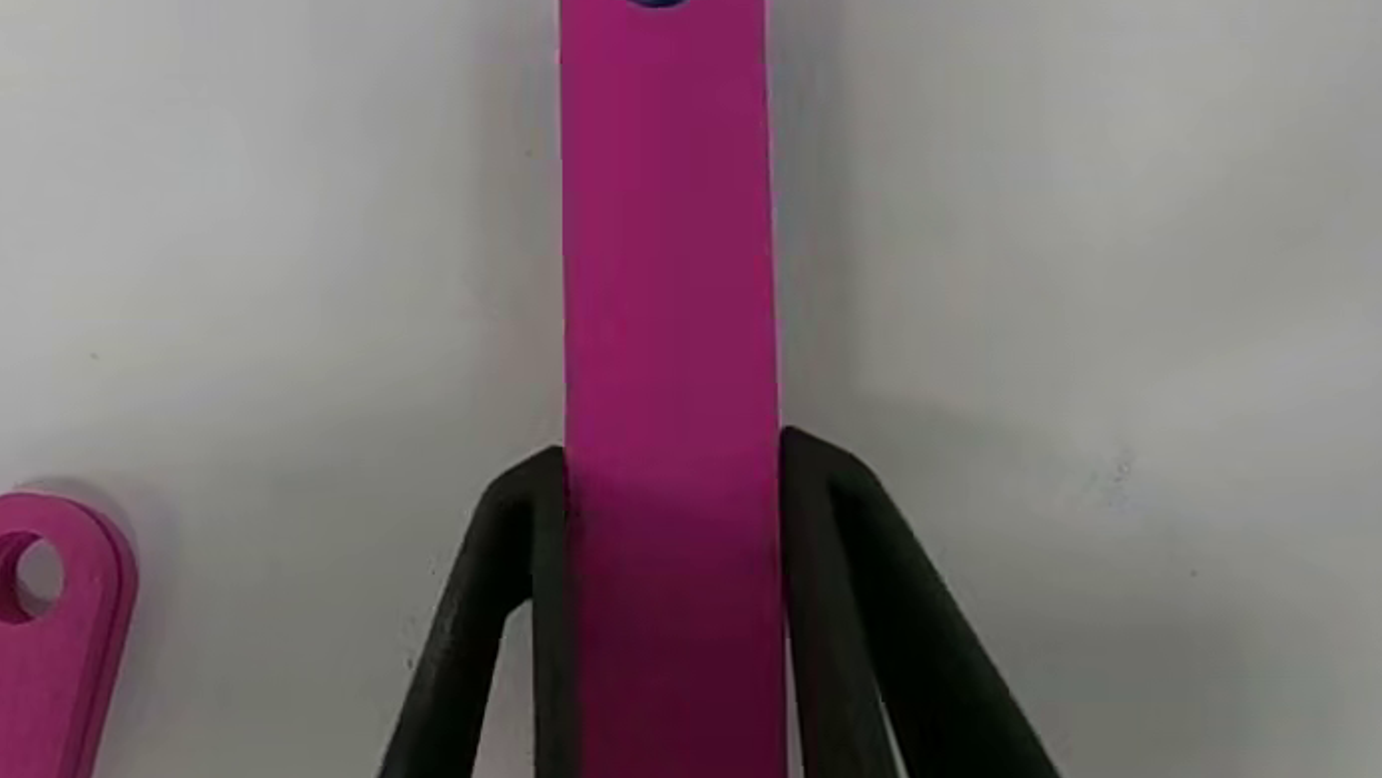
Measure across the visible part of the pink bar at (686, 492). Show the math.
Real span: about 1.9 cm
Edges: (569, 497), (778, 489)
Apparent span = sqrt((778 - 569)^2 + (497 - 489)^2) = 209 px
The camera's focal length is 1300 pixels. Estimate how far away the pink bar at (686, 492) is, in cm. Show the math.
Distance = focal length * real span / apparent span = 1300 * 1.9 / 209 = 11.8 cm
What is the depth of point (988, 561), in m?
0.13
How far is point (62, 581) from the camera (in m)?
0.13
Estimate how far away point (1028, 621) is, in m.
0.13
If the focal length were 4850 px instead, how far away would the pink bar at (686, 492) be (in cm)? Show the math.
Distance = focal length * real span / apparent span = 4850 * 1.9 / 209 = 44.1 cm
